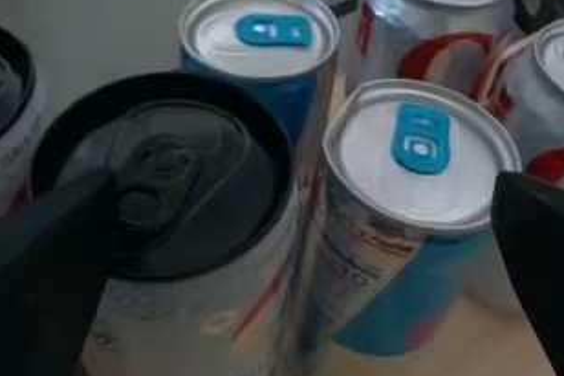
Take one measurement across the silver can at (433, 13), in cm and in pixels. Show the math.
Physical size ≈ 6.0 cm
Edges: (360, 8), (511, 19)
Size in the image = √((511 − 360)² + (19 − 8)²) = 151 px
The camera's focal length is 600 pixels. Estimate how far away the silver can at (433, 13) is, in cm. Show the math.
Distance from the camera = focal length × physical size / size in the image = 600 × 6.0 / 151 = 23.8 cm
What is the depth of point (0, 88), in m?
0.139
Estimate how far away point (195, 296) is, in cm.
10.9
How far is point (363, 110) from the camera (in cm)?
16.8
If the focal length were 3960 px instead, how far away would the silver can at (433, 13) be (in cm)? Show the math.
Distance from the camera = focal length × physical size / size in the image = 3960 × 6.0 / 151 = 157.4 cm
